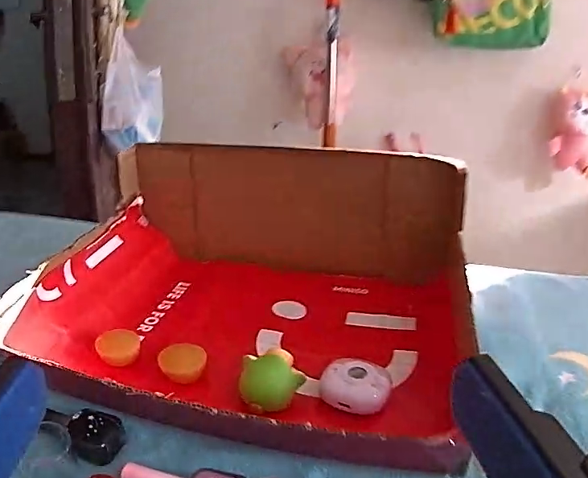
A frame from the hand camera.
### Of the spot at pixel column 15, row 11 and the spot at pixel column 555, row 288, which lies nearer to the camera?
spot at pixel column 555, row 288

### Please report the distance between the lens and the spot at pixel column 554, row 284. (Unit: feet) Number only.
1.7

### Compute the norm of the vector from the spot at pixel column 17, row 169 to the spot at pixel column 555, row 288. (Unit: feet) Number only.
13.8

### From this vantage point, how far off is the spot at pixel column 177, row 298? (Unit: feet) Number only.
1.6

### What's the depth of the spot at pixel column 395, row 55 in this frame? (Unit: feet) Number only.
4.2

### the depth at the spot at pixel column 17, row 169? (Unit: feet) Number only.
12.2

### How far does the spot at pixel column 328, row 93 lie from the point of view of this shot? (Unit: feet) Number only.
4.1

### how far the spot at pixel column 554, row 284 from the spot at pixel column 15, row 11
(Unit: feet) Number only.
14.7

